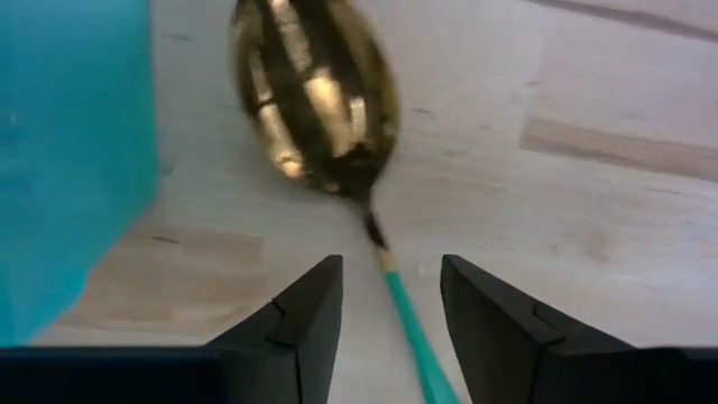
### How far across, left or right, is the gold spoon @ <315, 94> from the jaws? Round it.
About 2 cm to the left.

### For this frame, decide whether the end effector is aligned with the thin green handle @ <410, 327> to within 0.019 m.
no

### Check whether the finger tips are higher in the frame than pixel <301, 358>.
Yes.

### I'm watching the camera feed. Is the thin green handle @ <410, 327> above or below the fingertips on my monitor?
In the picture, the thin green handle @ <410, 327> is below the fingertips.

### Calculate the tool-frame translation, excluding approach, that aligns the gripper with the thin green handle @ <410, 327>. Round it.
Go 1 cm to the right and 4 cm down.

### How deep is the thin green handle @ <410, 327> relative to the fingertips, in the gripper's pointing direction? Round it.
2 cm from the fingertips.

